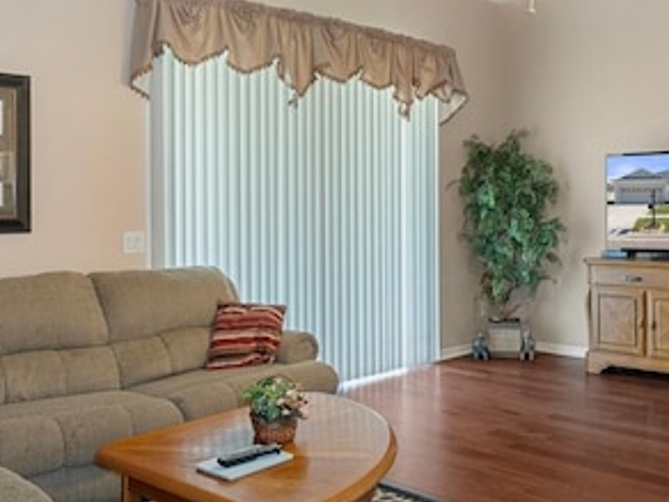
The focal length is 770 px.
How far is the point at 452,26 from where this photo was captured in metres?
6.29

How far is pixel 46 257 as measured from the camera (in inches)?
165

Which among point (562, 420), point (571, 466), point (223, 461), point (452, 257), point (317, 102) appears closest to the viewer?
point (223, 461)

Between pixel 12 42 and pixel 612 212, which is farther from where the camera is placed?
pixel 612 212

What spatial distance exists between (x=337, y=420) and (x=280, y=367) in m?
1.08

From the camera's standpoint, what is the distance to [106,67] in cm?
436

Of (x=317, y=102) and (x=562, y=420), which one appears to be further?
(x=317, y=102)

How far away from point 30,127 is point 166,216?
89 cm

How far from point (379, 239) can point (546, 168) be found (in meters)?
1.64

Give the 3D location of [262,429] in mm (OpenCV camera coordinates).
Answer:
(-241, 607, 2603)

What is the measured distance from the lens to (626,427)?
4.35 metres

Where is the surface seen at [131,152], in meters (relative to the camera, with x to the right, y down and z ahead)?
(-1.16, -0.56, 4.47)

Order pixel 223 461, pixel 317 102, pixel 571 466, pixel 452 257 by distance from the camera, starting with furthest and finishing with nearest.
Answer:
1. pixel 452 257
2. pixel 317 102
3. pixel 571 466
4. pixel 223 461

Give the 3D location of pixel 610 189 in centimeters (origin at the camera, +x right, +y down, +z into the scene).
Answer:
(217, -48, 591)

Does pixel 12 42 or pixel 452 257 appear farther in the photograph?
pixel 452 257

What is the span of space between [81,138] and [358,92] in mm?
2185

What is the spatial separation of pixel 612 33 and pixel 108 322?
4563mm

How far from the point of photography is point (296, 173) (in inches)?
207

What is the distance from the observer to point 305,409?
3103mm

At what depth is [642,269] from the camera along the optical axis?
216 inches

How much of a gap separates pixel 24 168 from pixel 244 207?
137 cm

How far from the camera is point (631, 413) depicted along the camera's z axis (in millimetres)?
4636

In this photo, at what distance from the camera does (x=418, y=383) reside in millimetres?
5545
